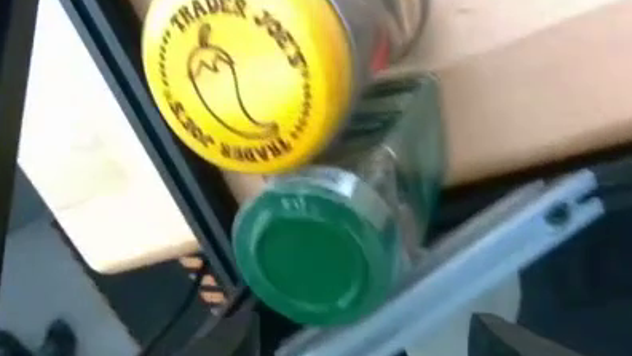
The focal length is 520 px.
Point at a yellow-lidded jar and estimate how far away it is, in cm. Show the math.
Position in the image: (248, 56)
Endpoints: (144, 63), (351, 63)
Size in pixels = 351 - 144 = 207 px
Real size ~ 4.7 cm
Distance = focal length * real size / size in pixels = 520 * 4.7 / 207 = 11.8 cm
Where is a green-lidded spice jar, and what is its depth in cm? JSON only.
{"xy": [329, 227], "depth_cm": 13.2}
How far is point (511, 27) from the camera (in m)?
0.188
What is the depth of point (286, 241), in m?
0.139
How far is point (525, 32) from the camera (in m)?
0.187
